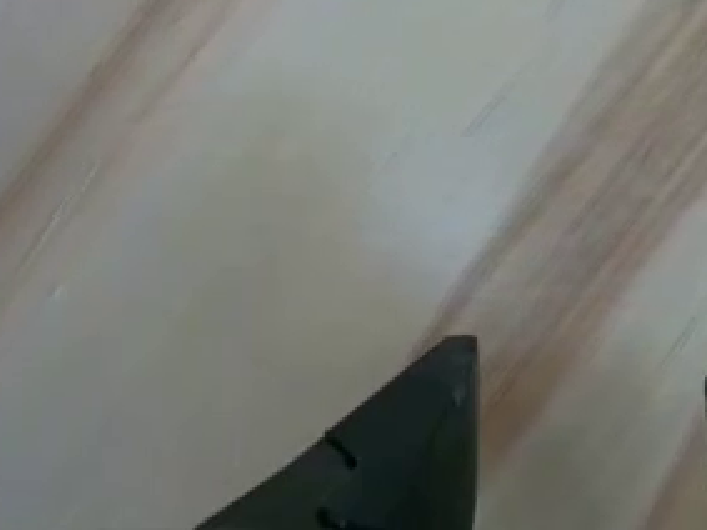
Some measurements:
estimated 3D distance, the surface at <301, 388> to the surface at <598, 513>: 4.8cm
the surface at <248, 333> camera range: 11.5cm
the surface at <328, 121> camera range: 11.6cm
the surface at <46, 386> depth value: 11.3cm
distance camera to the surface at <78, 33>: 11.4cm
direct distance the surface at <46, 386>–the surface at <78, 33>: 4.6cm
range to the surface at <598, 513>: 11.8cm
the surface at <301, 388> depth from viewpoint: 11.6cm
